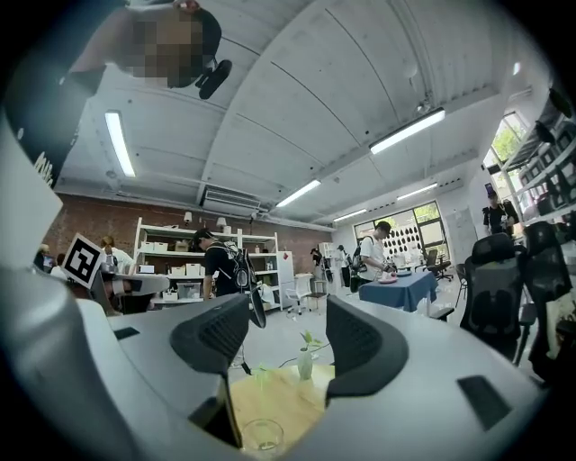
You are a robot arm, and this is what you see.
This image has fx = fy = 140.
Question: How far off is pixel (x=333, y=290) from whoever took this picture in meters?
Answer: 4.64 m

Question: i need the depth for pixel (x=320, y=218)
(in meters)
Answer: 5.22 m

Question: Between pixel (x=333, y=290) and pixel (x=406, y=213), what's the distance in meters?
Answer: 4.22 m

Question: Roughly how far is pixel (x=335, y=136) from pixel (x=285, y=302) in the actual scene in meters?
Answer: 3.88 m

Question: Does pixel (x=406, y=213) appear closer to the camera than pixel (x=285, y=302) in this picture? Yes or no?
Answer: no

Question: what depth is pixel (x=335, y=136) at
(in meters)
Answer: 1.86 m

Question: Depth estimate for pixel (x=290, y=259), please. (in meters)
Answer: 3.87 m

